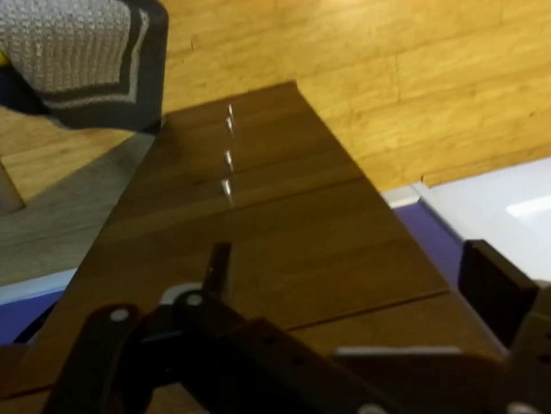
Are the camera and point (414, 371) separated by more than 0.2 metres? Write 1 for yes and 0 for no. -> 0
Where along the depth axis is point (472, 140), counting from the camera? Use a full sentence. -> The camera depth at point (472, 140) is 1.28 metres.
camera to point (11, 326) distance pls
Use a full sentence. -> The range from the camera to point (11, 326) is 1.30 metres.
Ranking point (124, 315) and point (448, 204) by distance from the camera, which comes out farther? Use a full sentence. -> As for point (124, 315) and point (448, 204), the farther away is point (448, 204).
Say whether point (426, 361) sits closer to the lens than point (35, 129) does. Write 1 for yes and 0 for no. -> 1
